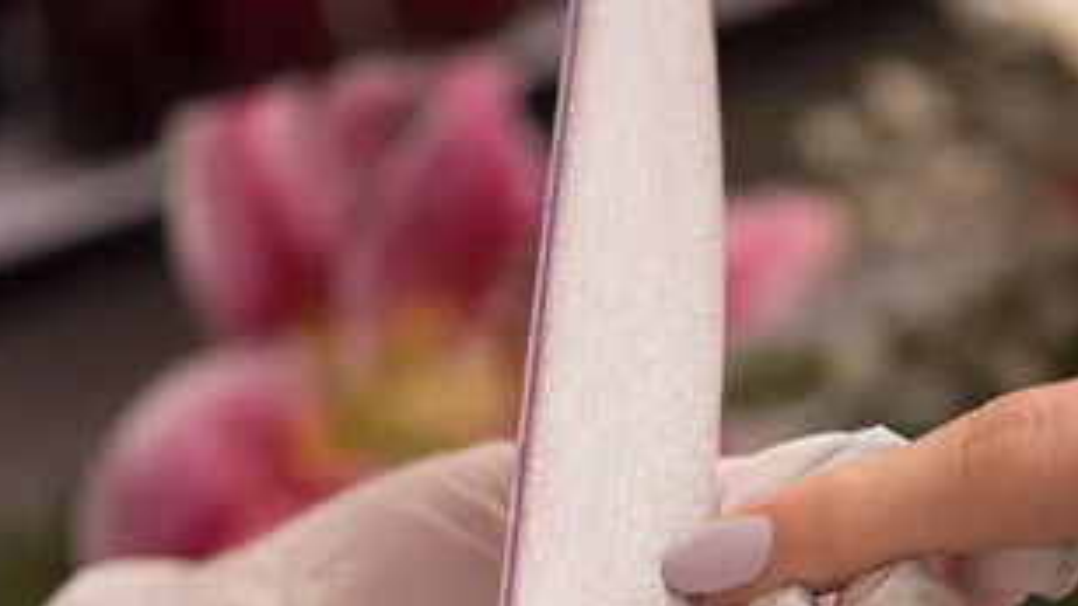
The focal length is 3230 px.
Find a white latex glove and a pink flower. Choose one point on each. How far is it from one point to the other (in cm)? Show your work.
White latex glove: at (421, 600), depth ≈ 42.4 cm
Pink flower: at (365, 295), depth ≈ 54.7 cm
Difference across the image ≈ 6.1 cm
Depth difference = 54.7 − 42.4 = 12.3 cm
Distance = √(difference across the image² + depth difference²) = √(6.1² + 12.3²) = 13.7 cm
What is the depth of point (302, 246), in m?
0.55
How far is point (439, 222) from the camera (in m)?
0.55
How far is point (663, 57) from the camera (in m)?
0.40
